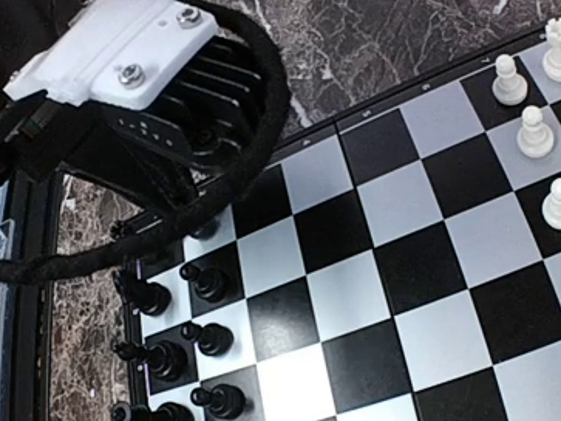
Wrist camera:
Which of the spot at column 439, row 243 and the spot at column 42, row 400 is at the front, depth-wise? The spot at column 439, row 243
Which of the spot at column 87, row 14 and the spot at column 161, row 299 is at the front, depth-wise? The spot at column 87, row 14
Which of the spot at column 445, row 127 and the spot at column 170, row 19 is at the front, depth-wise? The spot at column 170, row 19
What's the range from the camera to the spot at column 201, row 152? 14.1 centimeters
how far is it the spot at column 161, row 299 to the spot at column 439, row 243 14.0 centimeters
